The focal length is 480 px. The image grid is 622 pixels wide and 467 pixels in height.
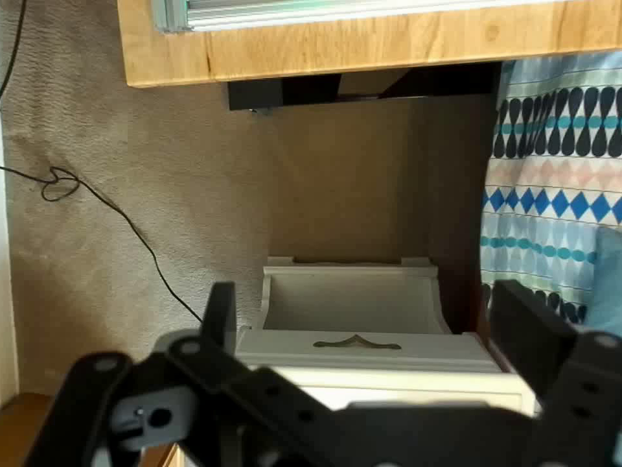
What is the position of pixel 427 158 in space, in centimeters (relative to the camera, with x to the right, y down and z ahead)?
(31.4, -20.3, 131.9)

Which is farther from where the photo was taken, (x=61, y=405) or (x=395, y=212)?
(x=395, y=212)

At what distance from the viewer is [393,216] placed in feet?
4.423

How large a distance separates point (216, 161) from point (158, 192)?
0.196 metres

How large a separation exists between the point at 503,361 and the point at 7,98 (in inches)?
56.72

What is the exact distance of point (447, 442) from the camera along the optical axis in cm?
8.8

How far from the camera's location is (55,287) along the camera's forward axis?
1.408m

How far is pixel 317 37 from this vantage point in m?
0.537

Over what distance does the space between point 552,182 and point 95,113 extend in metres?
1.171

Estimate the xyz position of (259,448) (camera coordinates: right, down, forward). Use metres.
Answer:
(-0.010, 0.042, 0.091)

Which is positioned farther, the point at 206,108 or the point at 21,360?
the point at 21,360

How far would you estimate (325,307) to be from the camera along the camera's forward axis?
1.296 m

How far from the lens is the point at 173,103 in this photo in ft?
4.295

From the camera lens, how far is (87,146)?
134.1cm

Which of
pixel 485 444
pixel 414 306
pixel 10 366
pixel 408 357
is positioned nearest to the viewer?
pixel 485 444

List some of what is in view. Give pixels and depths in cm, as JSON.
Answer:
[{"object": "drawer handle", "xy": [357, 340], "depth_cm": 81.1}, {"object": "wooden board", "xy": [376, 51], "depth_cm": 53.9}]

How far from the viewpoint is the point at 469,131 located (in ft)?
4.274

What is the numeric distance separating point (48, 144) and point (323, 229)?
84.3 centimetres
